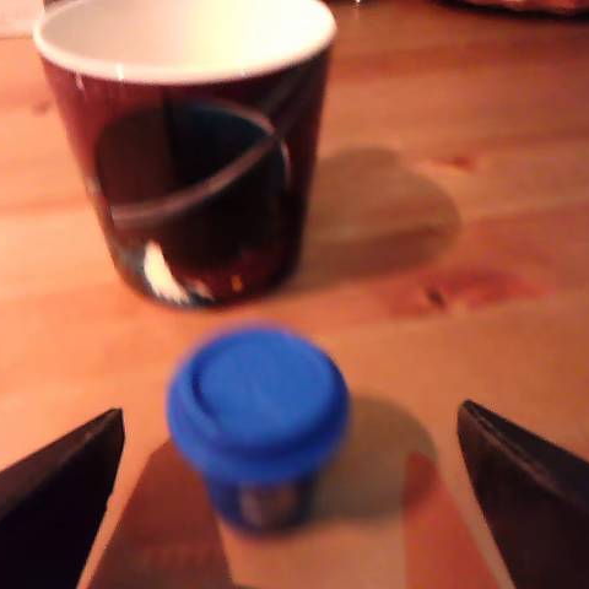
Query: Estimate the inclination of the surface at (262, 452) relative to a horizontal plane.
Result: 74 deg
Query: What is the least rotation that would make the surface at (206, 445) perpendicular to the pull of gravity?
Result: 63 deg
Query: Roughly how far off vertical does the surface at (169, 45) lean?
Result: 8 deg
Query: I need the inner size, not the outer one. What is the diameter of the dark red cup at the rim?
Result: 7.6 centimeters
